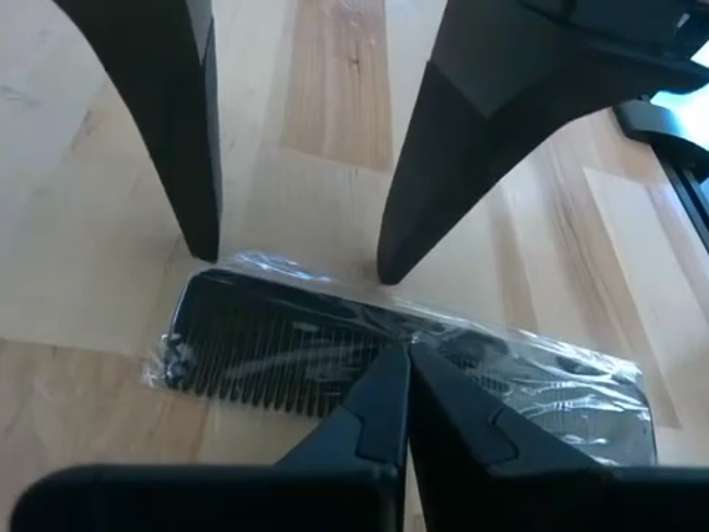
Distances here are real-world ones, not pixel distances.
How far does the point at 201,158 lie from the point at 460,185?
58 millimetres

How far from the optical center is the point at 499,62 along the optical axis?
0.266ft

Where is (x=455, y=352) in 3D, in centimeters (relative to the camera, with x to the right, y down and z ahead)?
(3.1, 2.6, 14.3)

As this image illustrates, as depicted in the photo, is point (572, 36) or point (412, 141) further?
point (412, 141)

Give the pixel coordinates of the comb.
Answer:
(321,355)

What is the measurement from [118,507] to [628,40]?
0.09m

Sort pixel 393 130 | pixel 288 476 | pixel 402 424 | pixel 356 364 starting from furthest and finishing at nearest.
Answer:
pixel 393 130
pixel 356 364
pixel 402 424
pixel 288 476

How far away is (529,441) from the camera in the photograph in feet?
0.20

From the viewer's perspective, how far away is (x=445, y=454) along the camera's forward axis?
2.81 inches

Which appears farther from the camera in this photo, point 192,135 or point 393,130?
point 393,130

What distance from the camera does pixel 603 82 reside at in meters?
0.08

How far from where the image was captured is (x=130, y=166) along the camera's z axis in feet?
0.47

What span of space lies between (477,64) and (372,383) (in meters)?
0.06

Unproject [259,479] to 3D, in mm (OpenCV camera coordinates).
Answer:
(-7, 15, 34)

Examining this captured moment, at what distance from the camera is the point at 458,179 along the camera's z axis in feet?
0.33

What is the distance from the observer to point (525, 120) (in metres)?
0.09

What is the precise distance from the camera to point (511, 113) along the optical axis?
0.278ft
